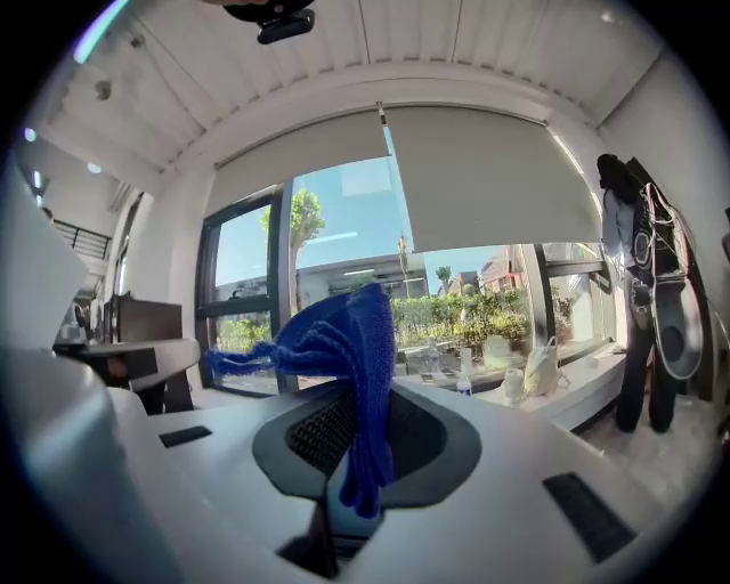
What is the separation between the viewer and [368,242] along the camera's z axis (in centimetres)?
104.6

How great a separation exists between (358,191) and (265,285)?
36.67 inches

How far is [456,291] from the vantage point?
990 millimetres

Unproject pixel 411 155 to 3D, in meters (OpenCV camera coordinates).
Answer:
(0.280, -0.921, 0.946)

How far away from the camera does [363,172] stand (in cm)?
108.9

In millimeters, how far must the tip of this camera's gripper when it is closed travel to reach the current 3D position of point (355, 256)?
993

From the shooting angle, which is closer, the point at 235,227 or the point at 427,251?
the point at 427,251

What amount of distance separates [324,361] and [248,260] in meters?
1.436

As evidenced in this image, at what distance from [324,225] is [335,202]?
0.185 meters

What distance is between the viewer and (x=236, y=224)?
1.223 meters

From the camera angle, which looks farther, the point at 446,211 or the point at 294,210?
the point at 294,210

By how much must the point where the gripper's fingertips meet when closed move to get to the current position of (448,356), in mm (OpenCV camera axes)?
(500, 333, 869)

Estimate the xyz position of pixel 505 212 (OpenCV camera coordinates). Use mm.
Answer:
(849, -506, 843)

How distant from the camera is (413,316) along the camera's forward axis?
1017mm

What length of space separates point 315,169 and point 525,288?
1.633m

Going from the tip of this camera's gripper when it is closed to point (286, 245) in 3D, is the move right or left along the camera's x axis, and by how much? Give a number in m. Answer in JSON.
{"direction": "left", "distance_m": 0.562}

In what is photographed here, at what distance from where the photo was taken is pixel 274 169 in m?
1.075

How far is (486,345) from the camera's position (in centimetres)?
94.6

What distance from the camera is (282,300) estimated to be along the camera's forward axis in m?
1.026

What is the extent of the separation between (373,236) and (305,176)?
0.778 metres

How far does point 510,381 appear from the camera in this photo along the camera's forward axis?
0.603 m

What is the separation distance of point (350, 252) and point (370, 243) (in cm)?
13.4

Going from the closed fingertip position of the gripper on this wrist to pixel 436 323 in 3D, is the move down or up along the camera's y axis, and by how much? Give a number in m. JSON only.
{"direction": "down", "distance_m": 0.124}

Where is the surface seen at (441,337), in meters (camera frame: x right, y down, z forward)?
(0.445, 0.262, 0.989)

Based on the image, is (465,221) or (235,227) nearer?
(465,221)
